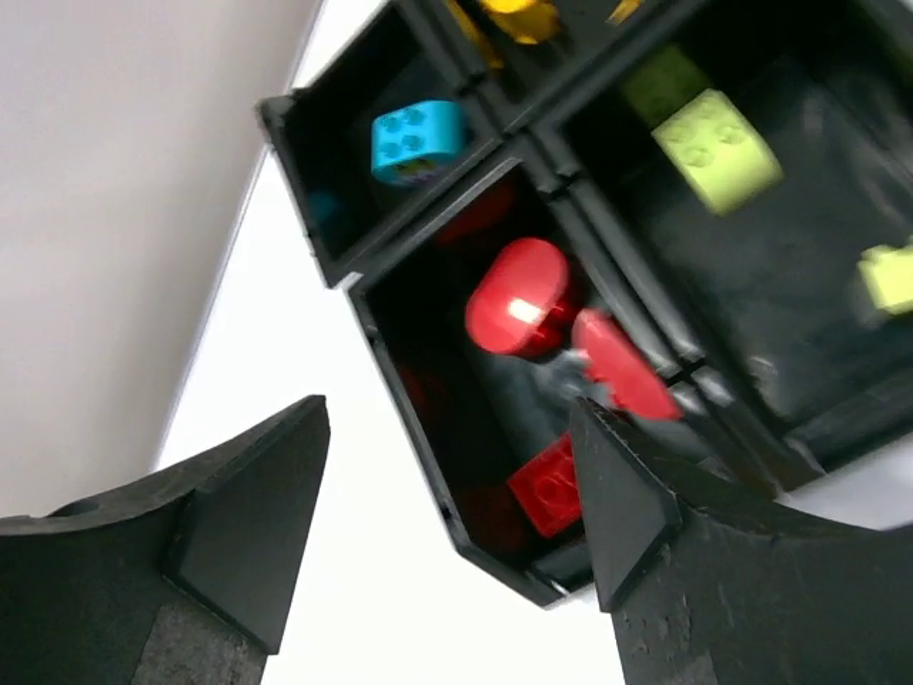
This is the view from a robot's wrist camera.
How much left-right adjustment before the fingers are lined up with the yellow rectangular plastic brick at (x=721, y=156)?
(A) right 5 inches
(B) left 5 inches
(A) right 5 inches
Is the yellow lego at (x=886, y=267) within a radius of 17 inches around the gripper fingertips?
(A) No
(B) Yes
(B) Yes
